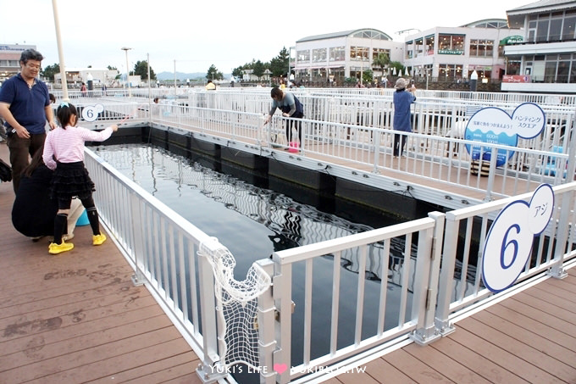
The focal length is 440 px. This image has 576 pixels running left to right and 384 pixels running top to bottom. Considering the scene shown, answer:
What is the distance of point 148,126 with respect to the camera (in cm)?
1930

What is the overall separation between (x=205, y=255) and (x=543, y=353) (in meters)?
2.43

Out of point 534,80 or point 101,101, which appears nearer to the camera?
point 101,101

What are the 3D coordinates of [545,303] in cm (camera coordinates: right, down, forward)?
(219, 95, 375)

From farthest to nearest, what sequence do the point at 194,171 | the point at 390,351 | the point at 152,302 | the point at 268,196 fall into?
1. the point at 194,171
2. the point at 268,196
3. the point at 152,302
4. the point at 390,351

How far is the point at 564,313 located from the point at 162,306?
10.8 feet

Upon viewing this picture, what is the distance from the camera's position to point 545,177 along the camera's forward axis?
729 cm

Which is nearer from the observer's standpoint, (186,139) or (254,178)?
(254,178)

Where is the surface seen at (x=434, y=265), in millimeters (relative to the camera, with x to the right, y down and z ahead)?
(1007, 508, 3041)

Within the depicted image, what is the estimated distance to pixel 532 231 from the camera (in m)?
3.55

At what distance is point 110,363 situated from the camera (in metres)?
2.85

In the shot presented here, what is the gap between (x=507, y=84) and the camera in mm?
38719

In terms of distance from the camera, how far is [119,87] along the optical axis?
40219 mm

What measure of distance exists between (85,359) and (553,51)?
41.5 metres

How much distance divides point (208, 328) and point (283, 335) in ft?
1.61

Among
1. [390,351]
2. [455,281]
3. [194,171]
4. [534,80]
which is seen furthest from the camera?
[534,80]

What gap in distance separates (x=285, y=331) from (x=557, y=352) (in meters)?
2.02

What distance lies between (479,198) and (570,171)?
1413mm

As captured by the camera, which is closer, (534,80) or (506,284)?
(506,284)

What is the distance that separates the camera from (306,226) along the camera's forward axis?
8.34 m

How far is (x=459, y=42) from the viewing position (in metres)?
58.2

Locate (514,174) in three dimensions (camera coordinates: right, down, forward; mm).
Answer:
(4236, -333, 8250)

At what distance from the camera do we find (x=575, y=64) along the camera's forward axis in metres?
34.5
